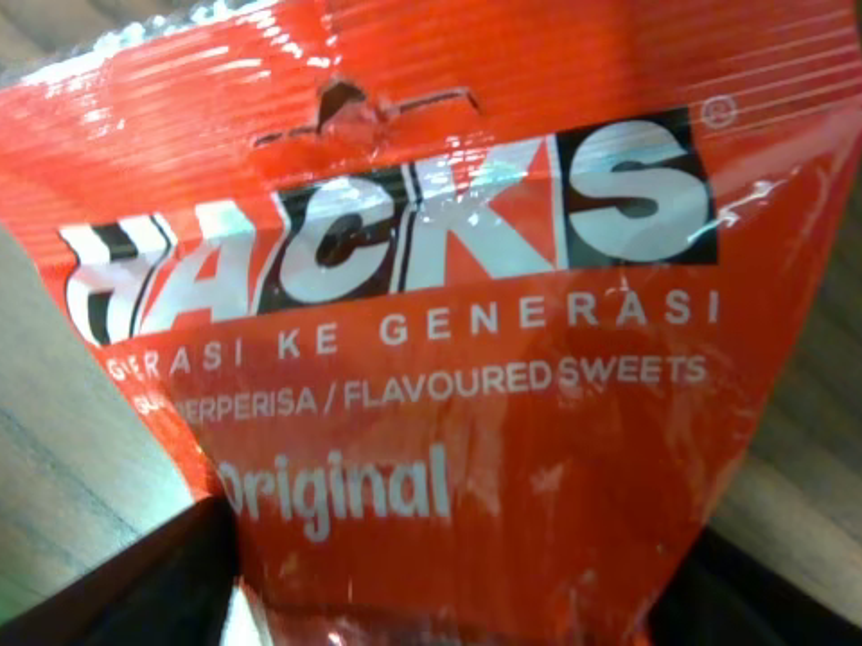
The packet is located 0.049m from the end effector's fingertips.
